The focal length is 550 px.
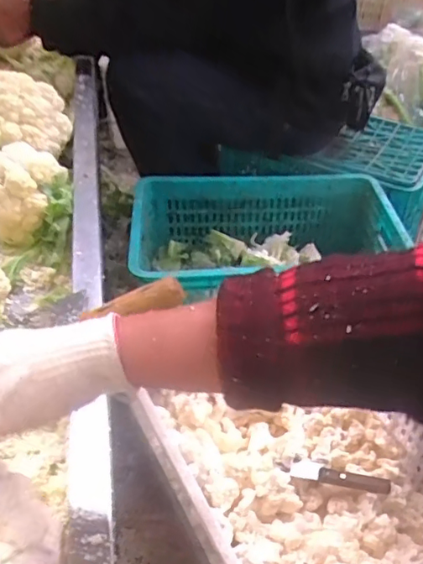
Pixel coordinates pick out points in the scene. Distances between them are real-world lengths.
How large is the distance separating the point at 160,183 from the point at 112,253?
0.978 feet

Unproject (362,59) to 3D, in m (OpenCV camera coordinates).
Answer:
(0.367, -0.529, 1.359)

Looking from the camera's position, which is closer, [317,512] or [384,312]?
[384,312]

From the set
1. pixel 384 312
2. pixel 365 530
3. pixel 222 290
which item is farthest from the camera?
pixel 365 530

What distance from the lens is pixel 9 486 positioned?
0.376 m

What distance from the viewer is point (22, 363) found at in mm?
344

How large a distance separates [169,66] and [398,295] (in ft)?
3.136

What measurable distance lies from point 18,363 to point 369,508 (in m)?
0.541

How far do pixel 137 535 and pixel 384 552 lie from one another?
374 mm

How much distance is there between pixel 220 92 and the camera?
1.129 metres

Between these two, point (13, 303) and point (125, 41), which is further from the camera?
point (125, 41)

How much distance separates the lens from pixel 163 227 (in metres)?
1.274

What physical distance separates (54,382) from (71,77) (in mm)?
1048

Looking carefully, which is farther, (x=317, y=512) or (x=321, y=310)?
(x=317, y=512)

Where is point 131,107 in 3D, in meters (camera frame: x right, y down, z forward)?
(-0.171, -0.378, 1.287)

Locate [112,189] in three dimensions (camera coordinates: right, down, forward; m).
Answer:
(-0.281, -0.262, 1.675)

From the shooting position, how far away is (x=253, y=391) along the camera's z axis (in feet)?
1.172

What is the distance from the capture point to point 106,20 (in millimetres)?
1179

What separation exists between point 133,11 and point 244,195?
17.33 inches

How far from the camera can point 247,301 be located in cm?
34.1

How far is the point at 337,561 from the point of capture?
0.628 metres

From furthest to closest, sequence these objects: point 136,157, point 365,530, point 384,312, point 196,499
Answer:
point 136,157 > point 365,530 > point 196,499 > point 384,312

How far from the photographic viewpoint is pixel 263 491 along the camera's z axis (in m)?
0.694
